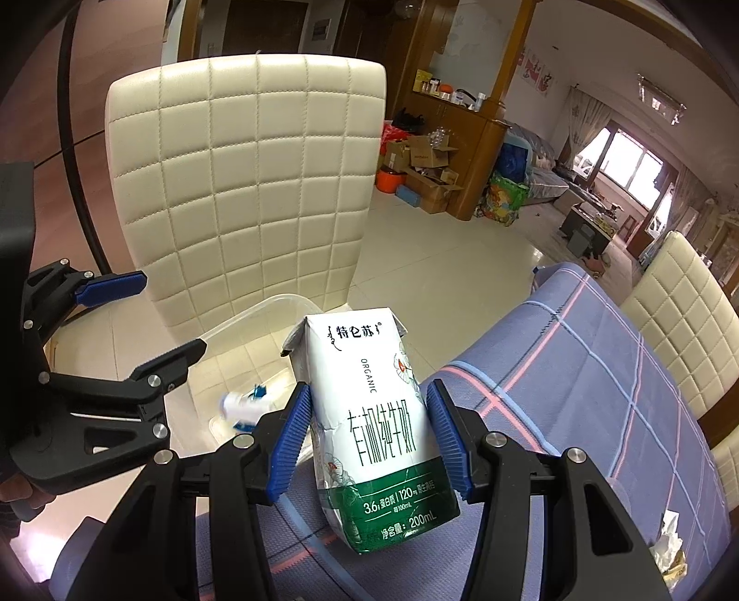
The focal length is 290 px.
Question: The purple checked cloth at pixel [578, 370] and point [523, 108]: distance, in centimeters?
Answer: 444.2 cm

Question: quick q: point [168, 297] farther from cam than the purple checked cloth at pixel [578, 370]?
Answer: yes

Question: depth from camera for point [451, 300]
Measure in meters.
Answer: 1.453 m

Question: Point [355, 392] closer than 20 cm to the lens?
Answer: yes

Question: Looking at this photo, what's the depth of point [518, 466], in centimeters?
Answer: 6.1 cm

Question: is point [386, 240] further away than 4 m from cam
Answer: no

